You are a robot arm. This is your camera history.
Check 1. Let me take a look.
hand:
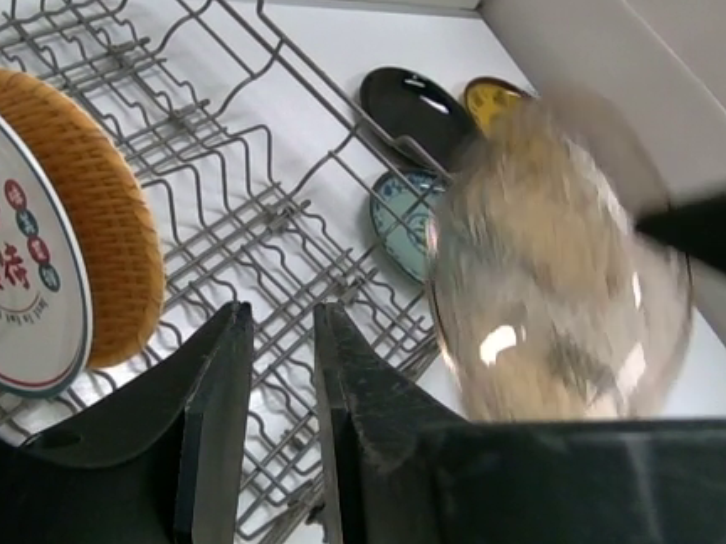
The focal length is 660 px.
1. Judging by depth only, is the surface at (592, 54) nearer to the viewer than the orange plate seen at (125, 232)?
No
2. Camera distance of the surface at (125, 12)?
58.9 centimeters
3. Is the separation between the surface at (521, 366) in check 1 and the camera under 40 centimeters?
Yes
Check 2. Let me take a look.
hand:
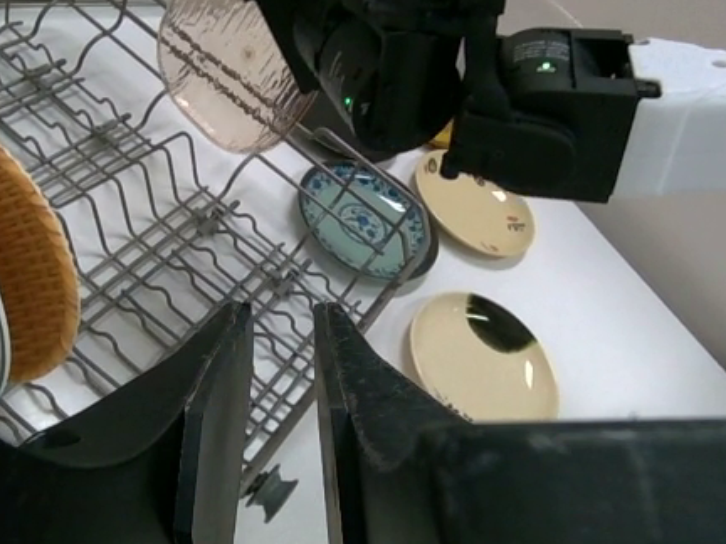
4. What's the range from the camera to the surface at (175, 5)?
49.6 centimeters
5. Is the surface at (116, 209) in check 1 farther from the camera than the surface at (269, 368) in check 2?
No
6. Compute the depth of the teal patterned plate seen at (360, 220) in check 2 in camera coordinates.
64.2 centimeters
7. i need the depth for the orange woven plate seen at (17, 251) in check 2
30.7 centimeters
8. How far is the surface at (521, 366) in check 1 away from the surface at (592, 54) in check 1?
74.3 centimeters
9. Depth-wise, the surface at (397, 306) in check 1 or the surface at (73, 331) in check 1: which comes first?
The surface at (73, 331) in check 1
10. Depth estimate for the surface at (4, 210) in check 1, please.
30.0 centimeters
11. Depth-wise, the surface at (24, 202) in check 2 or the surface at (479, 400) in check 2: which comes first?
The surface at (24, 202) in check 2
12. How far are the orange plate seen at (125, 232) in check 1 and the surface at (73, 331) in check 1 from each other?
5.4 centimeters
